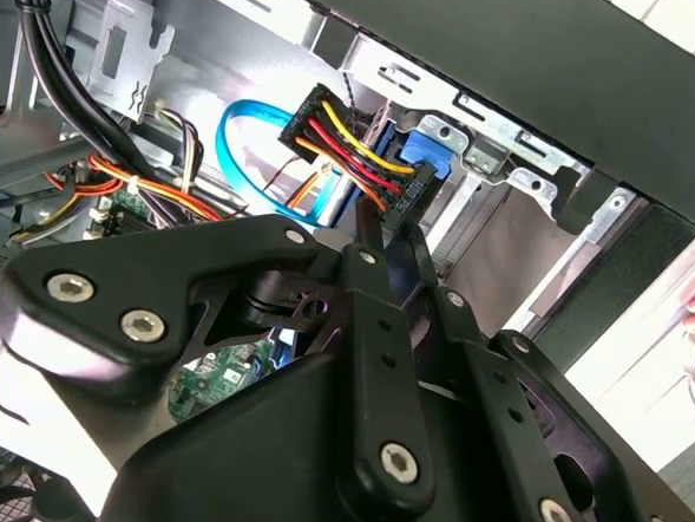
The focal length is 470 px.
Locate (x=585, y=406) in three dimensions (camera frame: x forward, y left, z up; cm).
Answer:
(10.5, -5.4, -3.3)

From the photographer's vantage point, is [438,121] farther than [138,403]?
Yes

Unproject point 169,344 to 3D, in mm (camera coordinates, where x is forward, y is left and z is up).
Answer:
(70, 27, -13)

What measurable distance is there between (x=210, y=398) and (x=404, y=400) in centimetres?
37.3

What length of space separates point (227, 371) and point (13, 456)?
0.160m

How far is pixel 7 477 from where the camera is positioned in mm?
336

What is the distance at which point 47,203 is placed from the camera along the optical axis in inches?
13.59

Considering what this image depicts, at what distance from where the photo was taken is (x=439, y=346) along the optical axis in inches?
4.32

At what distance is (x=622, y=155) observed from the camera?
0.135m

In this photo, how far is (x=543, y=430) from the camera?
10.6cm

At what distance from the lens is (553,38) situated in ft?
0.410

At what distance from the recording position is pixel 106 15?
243mm

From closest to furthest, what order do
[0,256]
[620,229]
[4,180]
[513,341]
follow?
[513,341], [620,229], [4,180], [0,256]

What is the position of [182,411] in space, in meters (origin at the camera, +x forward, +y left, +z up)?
(0.420, 0.150, -0.136)

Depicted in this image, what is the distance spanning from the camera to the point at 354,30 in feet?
0.439

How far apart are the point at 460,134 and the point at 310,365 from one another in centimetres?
10.1

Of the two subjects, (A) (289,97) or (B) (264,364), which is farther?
(B) (264,364)

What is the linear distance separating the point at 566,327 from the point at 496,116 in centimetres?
7.7

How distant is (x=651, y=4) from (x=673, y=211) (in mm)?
200

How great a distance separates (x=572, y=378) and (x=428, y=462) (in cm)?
36.5

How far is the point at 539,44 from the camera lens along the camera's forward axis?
0.126 meters

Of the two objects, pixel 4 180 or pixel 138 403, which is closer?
pixel 138 403

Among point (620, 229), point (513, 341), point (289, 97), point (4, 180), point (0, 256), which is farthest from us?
point (0, 256)
